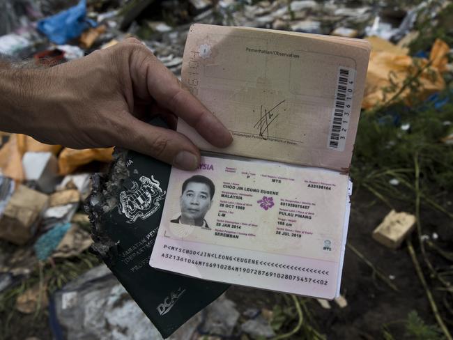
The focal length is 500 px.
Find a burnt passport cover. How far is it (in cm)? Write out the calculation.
Location: (135, 240)
Edge pixels: (114, 154), (177, 327)
Span in the image = √((177 - 114)² + (327 - 154)²) = 184 px
True span ≈ 12.6 cm
Depth = focal length · true span / span in the image = 500 · 12.6 / 184 = 34.2 cm
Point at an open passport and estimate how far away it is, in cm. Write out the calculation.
Location: (266, 160)
Edge pixels: (245, 283), (289, 33)
Span in the image = √((289 - 245)² + (283 - 33)²) = 254 px
True span ≈ 17.0 cm
Depth = focal length · true span / span in the image = 500 · 17.0 / 254 = 33.5 cm
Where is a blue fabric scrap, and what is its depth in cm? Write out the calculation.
Location: (50, 240)
Edge pixels: (36, 256), (67, 223)
Span in the image = √((67 - 36)² + (256 - 223)²) = 45 px
True span ≈ 6.7 cm
Depth = focal length · true span / span in the image = 500 · 6.7 / 45 = 74.4 cm
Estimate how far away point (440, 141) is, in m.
0.78
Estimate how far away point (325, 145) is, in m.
0.34
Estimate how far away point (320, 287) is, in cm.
32.5
